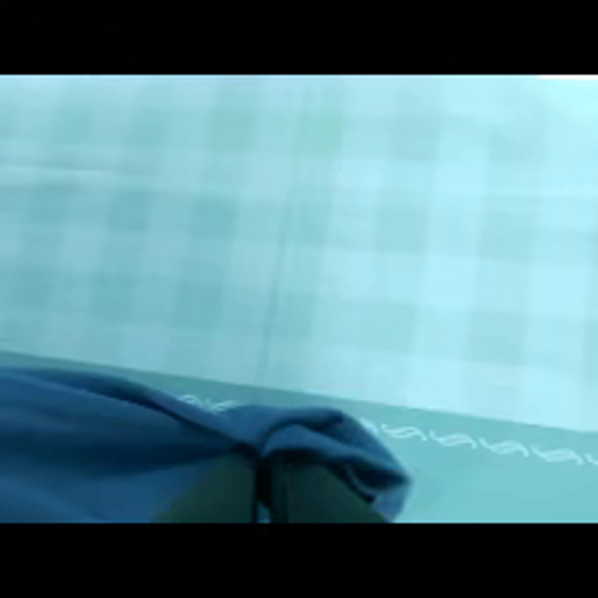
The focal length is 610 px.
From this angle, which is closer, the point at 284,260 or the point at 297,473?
the point at 297,473

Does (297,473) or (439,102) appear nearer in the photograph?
(297,473)

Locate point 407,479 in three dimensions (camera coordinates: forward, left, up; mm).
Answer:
(465, -112, -112)

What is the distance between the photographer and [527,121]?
0.507 m

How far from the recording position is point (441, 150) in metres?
0.518

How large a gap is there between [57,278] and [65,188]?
3.59 inches

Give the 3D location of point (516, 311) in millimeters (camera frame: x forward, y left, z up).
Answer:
(477, -200, 17)

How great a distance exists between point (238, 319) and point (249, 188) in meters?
0.121

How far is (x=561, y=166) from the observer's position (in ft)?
1.618

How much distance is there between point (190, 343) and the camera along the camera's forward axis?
0.526 metres

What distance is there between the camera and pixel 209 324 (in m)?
0.526

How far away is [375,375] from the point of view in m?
0.487

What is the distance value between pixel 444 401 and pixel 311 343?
0.114 m

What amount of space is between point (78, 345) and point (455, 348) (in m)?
0.322

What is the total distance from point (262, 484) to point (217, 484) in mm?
42

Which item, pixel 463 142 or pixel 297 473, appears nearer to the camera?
pixel 297 473

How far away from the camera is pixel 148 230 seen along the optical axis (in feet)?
1.835

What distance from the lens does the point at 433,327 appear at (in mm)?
487

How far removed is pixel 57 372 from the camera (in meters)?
0.545

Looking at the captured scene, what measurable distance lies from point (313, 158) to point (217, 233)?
107 millimetres

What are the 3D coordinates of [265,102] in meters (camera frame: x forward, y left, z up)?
(0.561, -0.006, 0.211)
